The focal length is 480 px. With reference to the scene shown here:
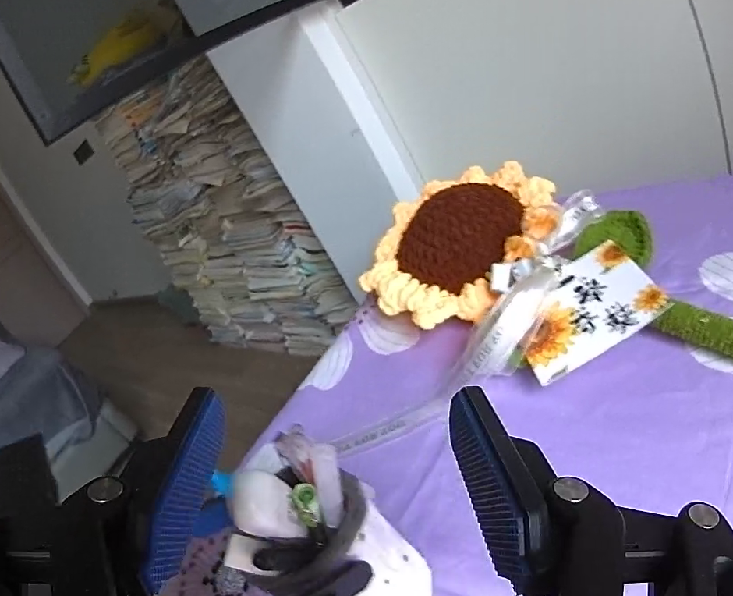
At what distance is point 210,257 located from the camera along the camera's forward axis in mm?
1509

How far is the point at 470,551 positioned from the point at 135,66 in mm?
561

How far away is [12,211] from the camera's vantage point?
10.184ft

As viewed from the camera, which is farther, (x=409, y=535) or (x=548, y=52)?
(x=548, y=52)

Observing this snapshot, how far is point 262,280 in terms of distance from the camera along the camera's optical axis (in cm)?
138.3

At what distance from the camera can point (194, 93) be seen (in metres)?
0.997

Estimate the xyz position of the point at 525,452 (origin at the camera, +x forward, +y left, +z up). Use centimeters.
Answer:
(9.0, -3.2, -3.1)

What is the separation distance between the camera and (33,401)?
118.4 centimetres

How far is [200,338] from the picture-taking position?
78.95 inches

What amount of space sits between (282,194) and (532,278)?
83.7 cm

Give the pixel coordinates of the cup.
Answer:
[382,572]

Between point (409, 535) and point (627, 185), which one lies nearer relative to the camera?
point (409, 535)

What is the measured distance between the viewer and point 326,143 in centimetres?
80.5

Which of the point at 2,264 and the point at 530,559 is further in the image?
the point at 2,264

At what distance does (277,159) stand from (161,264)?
1816 millimetres

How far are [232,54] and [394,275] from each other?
0.575m

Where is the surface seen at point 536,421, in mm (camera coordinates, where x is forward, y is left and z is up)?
(307, -116, -85)

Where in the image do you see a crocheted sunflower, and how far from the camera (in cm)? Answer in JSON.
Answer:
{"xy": [460, 245], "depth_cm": 41.3}

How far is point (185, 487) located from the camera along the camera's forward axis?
8.6 cm

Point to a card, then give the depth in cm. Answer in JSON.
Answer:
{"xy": [585, 314], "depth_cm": 32.1}
